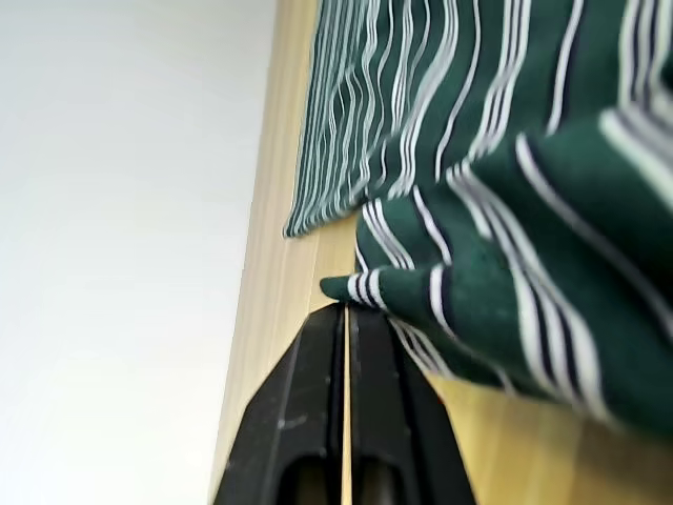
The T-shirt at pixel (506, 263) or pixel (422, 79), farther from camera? pixel (422, 79)
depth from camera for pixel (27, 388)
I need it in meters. 0.486
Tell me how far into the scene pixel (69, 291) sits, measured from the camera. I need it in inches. 20.0
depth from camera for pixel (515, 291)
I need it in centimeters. 7.9
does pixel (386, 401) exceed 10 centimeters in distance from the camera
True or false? False.
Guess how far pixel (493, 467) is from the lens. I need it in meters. 0.109
